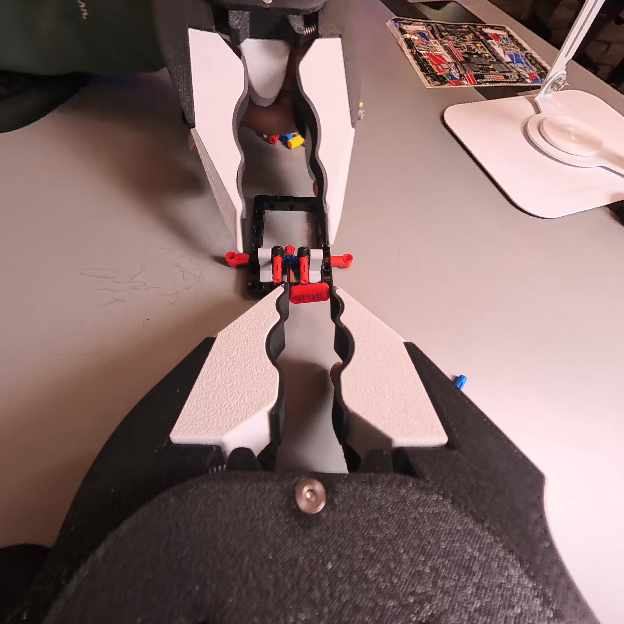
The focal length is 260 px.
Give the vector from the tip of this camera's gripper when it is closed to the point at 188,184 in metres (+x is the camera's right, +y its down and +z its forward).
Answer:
(-0.102, -0.090, 0.062)

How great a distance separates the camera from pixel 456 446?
0.062 meters

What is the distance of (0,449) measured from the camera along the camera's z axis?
0.130 m

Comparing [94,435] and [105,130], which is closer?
[94,435]

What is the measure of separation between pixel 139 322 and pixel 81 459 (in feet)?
0.245

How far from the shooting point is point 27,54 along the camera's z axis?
0.205 meters

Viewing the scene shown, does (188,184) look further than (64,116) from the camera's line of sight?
No

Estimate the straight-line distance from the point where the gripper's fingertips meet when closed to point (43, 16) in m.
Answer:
0.279

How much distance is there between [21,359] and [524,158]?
1.415ft

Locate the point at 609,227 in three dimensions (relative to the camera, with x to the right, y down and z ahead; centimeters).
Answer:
(26.5, -7.5, 23.3)

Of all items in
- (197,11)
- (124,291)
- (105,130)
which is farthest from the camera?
(105,130)

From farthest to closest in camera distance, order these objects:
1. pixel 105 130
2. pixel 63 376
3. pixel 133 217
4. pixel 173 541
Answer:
pixel 105 130 > pixel 133 217 > pixel 63 376 > pixel 173 541

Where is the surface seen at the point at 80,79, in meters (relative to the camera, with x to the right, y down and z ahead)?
(-0.225, -0.226, 0.255)

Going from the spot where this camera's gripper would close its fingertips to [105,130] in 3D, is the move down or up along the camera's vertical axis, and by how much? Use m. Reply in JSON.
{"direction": "up", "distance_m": 0.148}

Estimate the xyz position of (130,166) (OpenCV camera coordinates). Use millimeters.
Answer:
(-151, -121, 218)

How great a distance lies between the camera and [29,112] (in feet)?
0.743

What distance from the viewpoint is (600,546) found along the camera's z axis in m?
0.133

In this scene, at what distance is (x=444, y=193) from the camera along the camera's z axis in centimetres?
23.5

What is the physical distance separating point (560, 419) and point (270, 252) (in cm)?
20.4

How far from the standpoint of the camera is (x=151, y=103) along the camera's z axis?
255 mm

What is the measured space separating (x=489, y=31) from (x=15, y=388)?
670 millimetres

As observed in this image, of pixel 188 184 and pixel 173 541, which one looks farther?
pixel 188 184

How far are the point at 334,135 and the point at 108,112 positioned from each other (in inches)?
9.51

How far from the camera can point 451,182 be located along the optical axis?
24.2cm

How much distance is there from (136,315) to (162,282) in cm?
2.7

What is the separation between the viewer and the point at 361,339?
0.095 metres

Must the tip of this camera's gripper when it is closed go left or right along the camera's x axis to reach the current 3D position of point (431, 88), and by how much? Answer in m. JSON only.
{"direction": "right", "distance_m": 0.141}
